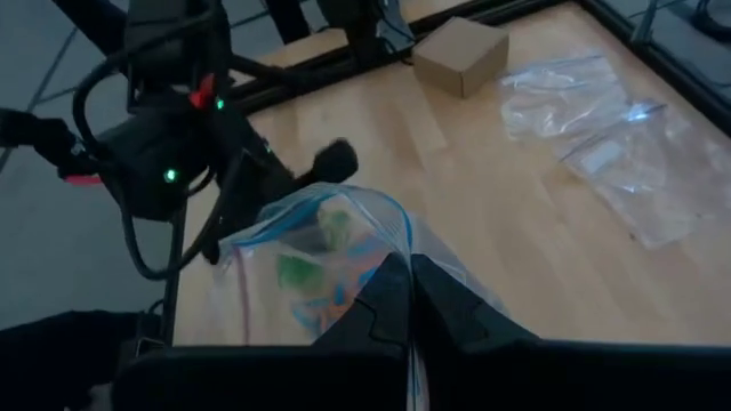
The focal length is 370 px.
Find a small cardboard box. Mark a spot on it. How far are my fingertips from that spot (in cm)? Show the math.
Where the fingertips would meet: pixel (404, 270), depth ≈ 10.9 cm
Small cardboard box: pixel (460, 56), depth ≈ 54.6 cm
Ahead = object depth - fingertip depth = 54.6 - 10.9 = 43.7 cm
Right of the fingertips ≈ 12.6 cm
Down from the fingertips ≈ -24.0 cm
Total distance = √(ahead² + right² + down²) = √(43.7² + 12.6² + (-24.0)²) = 51.4 cm
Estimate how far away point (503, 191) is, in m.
0.462
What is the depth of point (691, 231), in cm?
38.0
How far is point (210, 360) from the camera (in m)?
0.036
